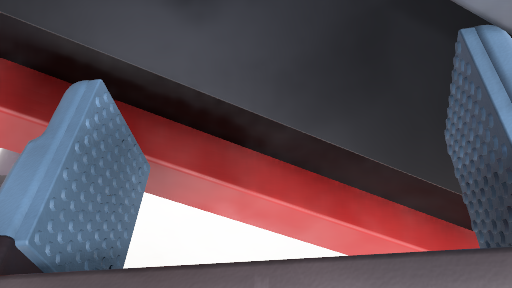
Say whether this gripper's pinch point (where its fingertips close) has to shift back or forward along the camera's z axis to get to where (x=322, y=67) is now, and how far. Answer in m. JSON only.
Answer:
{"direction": "forward", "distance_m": 0.035}

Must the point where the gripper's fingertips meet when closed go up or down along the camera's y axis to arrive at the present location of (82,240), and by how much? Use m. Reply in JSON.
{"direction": "down", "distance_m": 0.032}

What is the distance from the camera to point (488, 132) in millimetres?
94

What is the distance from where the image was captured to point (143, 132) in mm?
209

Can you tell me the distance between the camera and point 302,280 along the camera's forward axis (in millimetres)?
65

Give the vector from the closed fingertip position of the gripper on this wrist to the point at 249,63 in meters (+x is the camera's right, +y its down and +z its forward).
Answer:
(-0.009, -0.019, 0.036)

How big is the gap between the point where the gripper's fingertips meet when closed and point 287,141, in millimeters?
95

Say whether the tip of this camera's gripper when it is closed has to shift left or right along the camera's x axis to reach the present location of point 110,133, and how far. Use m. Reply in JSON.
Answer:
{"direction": "left", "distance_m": 0.047}

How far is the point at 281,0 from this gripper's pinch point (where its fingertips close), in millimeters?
38

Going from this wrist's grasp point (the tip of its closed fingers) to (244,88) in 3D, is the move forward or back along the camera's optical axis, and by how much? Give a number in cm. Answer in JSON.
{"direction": "forward", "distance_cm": 4.7}

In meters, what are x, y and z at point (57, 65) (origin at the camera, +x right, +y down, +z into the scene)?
(-0.084, -0.033, 0.197)

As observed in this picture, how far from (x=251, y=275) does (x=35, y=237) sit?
0.165ft

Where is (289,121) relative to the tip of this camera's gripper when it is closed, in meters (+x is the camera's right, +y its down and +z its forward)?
(0.007, 0.001, 0.060)

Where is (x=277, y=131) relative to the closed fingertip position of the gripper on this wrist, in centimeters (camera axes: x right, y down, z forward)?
(0.4, 0.4, 8.9)

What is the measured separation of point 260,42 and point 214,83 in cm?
2.7

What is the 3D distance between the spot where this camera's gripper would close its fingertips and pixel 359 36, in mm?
44

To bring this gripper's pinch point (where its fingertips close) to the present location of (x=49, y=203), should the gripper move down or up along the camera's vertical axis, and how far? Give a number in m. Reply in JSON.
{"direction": "down", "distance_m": 0.023}

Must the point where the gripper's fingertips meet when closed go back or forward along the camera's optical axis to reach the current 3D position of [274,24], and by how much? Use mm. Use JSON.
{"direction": "forward", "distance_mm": 22}

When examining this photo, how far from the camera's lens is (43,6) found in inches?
6.08

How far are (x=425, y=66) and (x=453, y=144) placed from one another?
4.8cm
